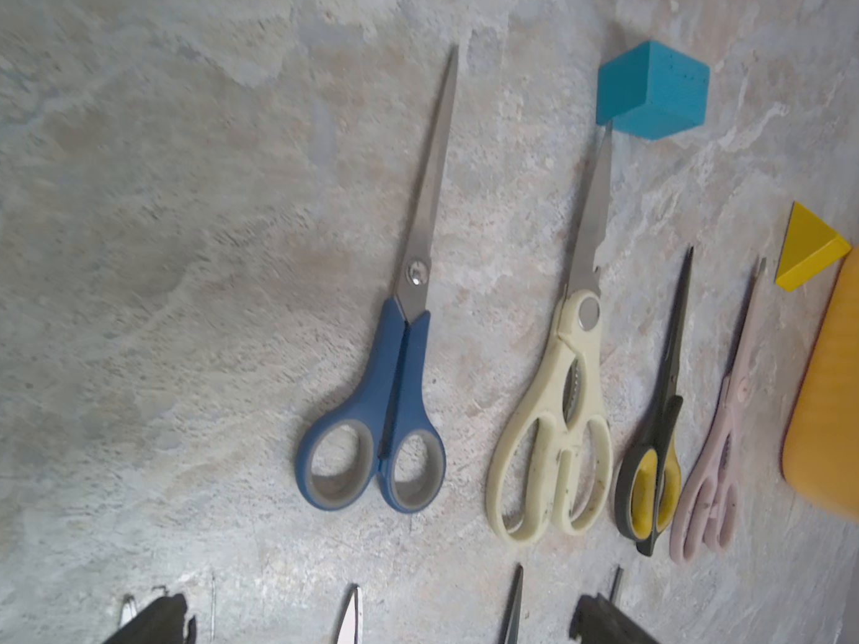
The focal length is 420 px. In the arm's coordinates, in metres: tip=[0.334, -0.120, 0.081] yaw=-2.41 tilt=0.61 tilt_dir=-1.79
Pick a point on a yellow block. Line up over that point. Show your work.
Yellow block: pixel (806, 247)
Spot straight below the gripper: (292, 497)
Error right in the image ~ 0.379 m
Error up in the image ~ 0.107 m
Image right, in the arm's axes = (cos(yaw), sin(yaw)) = (cos(-2.41), sin(-2.41)) = (-0.744, -0.668)
Image up, in the arm's axes = (-sin(yaw), cos(yaw)) = (0.668, -0.744)
Move = error right * image right + error up * image up = 0.379 * (-0.744, -0.668) + 0.107 * (0.668, -0.744) = (-0.211, -0.333) m
New position = tip + move = (0.334, -0.120) + (-0.211, -0.333) = (0.123, -0.453) m
Length of the move = sqrt((-0.211)**2 + (-0.333)**2) = 0.394 m
Lined up to begin with (within 0.02 m)? 0.394 >= 0.02, so no
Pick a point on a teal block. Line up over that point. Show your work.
Teal block: pixel (655, 90)
Spot straight below the gripper: (292, 497)
Error right in the image ~ 0.159 m
Error up in the image ~ 0.154 m
Image right, in the arm's axes = (cos(yaw), sin(yaw)) = (cos(-2.41), sin(-2.41)) = (-0.744, -0.668)
Image up, in the arm's axes = (-sin(yaw), cos(yaw)) = (0.668, -0.744)
Move = error right * image right + error up * image up = 0.159 * (-0.744, -0.668) + 0.154 * (0.668, -0.744) = (-0.015, -0.221) m
New position = tip + move = (0.334, -0.120) + (-0.015, -0.221) = (0.319, -0.341) m
Length of the move = sqrt((-0.015)**2 + (-0.221)**2) = 0.222 m
Lined up to begin with (within 0.02 m)? 0.222 >= 0.02, so no
